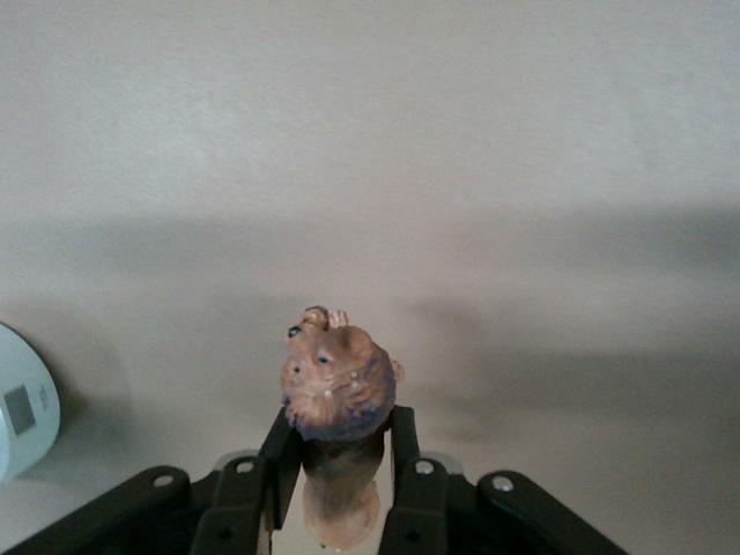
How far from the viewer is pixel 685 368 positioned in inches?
9.34

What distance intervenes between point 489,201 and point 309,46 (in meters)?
0.121

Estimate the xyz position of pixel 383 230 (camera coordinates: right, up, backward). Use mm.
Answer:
(5, 28, -241)

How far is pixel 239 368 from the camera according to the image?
0.890 ft

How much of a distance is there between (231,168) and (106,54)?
0.089 metres

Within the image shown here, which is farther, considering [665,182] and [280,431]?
[665,182]

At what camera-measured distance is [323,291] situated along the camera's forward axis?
0.833 feet

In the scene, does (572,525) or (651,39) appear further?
(651,39)

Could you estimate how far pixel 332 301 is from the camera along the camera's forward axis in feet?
0.834

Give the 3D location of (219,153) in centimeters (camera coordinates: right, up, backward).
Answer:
(-8.4, 7.0, -24.3)

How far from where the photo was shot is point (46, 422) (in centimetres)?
28.7

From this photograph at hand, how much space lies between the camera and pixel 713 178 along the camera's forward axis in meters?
0.215

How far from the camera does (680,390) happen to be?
240mm

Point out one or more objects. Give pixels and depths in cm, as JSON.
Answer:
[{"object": "lion statue", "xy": [338, 387], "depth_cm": 11.7}]

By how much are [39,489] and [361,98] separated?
0.342 meters

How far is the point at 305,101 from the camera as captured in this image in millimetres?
231
